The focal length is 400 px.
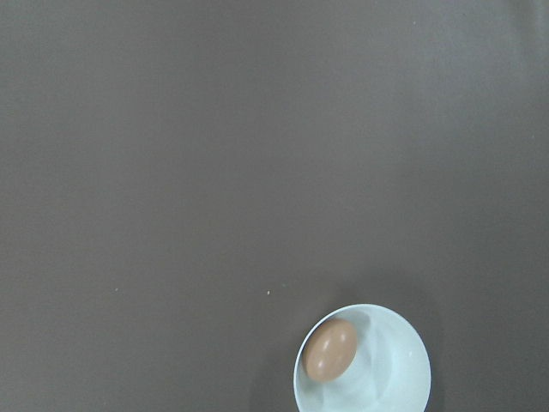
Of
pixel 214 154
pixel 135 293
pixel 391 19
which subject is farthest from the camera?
pixel 391 19

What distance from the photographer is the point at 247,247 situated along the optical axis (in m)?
0.383

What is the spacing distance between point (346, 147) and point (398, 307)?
0.168 metres

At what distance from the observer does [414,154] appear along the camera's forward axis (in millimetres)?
416

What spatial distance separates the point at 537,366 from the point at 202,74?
448 mm

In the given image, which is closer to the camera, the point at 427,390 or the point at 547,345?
the point at 427,390

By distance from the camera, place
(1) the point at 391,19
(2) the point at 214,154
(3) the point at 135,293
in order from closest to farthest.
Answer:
(3) the point at 135,293, (2) the point at 214,154, (1) the point at 391,19

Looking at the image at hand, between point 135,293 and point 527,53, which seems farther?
point 527,53

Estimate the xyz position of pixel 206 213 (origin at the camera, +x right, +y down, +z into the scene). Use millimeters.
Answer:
(-66, 5, 382)

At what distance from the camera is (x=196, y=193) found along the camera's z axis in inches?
15.09

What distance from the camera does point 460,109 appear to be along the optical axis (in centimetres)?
42.9

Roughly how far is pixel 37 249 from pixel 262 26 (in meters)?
0.307

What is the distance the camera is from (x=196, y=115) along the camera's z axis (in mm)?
393

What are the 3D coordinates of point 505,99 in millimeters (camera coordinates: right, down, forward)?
(254, -119, 438)

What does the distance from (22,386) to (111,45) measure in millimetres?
323

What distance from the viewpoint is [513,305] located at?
40.8 cm

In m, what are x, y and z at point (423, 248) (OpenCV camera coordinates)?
(0.150, 0.041, 0.404)

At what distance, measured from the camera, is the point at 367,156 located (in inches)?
16.11

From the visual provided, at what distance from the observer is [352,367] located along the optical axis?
0.377m

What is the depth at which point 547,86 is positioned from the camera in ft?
1.466

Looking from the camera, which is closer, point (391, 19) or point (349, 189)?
point (349, 189)

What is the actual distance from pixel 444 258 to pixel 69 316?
36.2 centimetres

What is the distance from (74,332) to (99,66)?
0.251m
